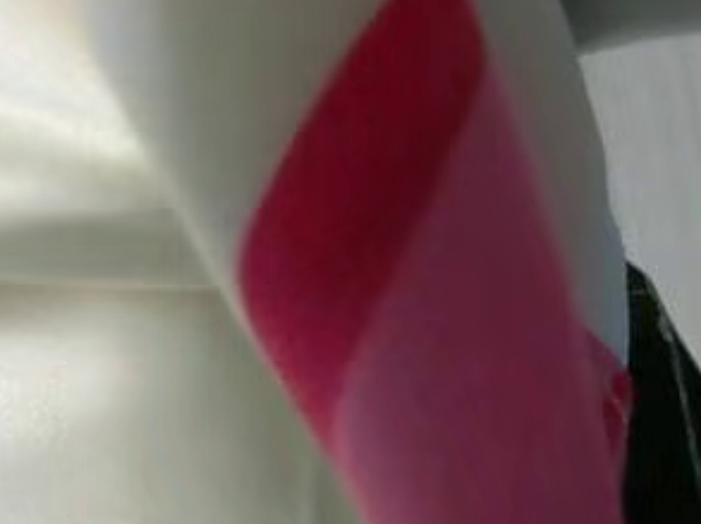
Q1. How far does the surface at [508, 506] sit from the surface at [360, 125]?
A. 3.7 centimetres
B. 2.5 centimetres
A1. B.

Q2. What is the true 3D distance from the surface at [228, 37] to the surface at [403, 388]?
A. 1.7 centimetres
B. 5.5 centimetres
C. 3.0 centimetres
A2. C.

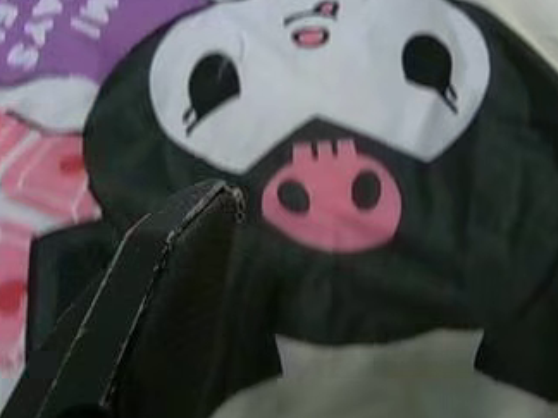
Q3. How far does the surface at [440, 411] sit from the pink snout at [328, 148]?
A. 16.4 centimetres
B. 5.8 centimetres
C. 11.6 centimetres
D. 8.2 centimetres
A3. D.

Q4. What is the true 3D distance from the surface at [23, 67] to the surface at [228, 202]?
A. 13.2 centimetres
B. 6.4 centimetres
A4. A.

